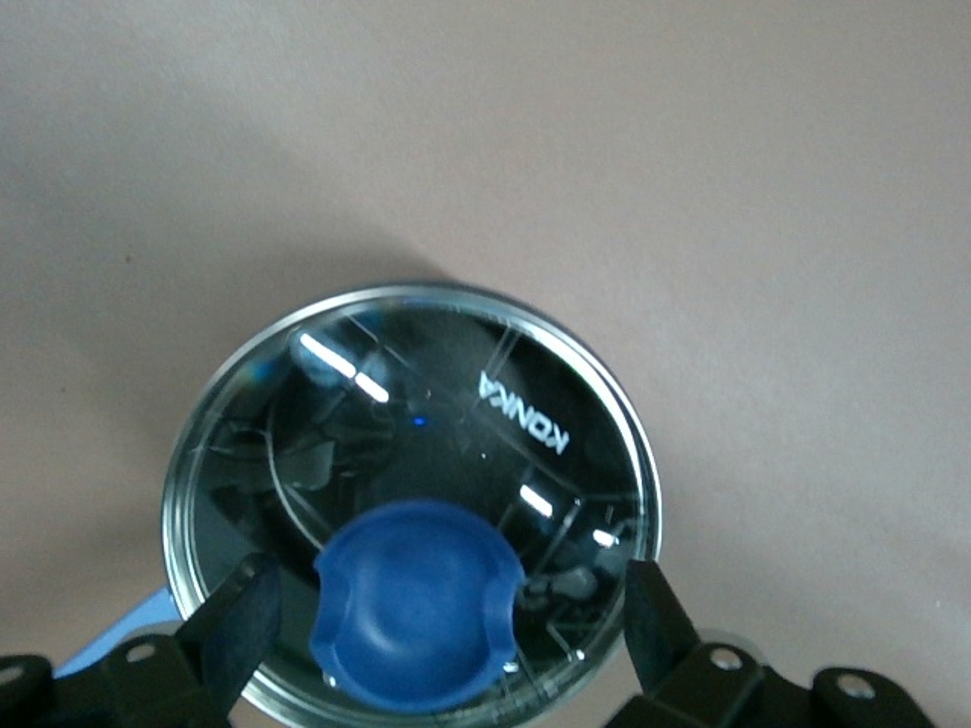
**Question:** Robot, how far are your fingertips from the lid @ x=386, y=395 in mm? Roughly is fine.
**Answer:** 93mm.

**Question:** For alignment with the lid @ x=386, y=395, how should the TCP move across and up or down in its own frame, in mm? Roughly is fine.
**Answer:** 31mm to the left / 46mm up.

